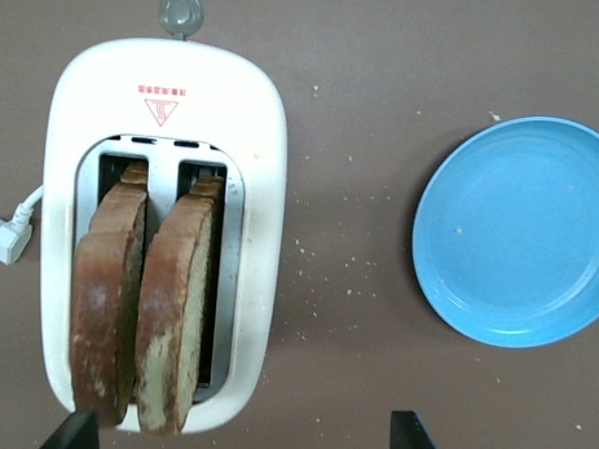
Going sideways, which direction moves the gripper toward the bread slice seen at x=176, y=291: right or left? Answer: Left
If the robot picked up the bread slice, would it need to carry it left or right to reach the blue plate seen at x=527, y=240? Answer: Right
Should the gripper go up or down in the frame to retreat from the blue plate seen at x=527, y=240? Answer: Down
